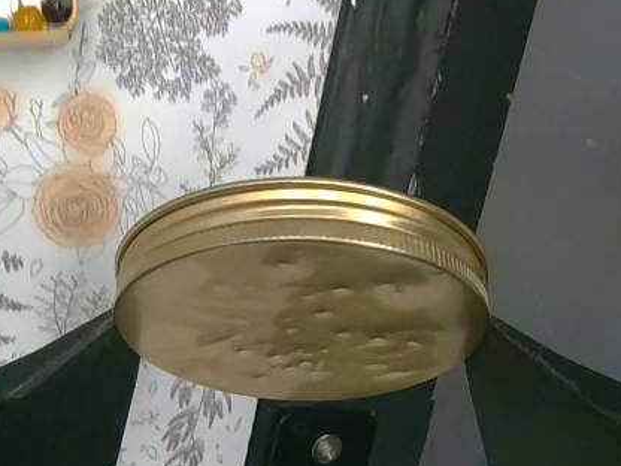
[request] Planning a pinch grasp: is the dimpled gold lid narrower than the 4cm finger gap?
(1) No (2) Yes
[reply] (1) No
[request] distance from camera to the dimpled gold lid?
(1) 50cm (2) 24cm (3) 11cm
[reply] (3) 11cm
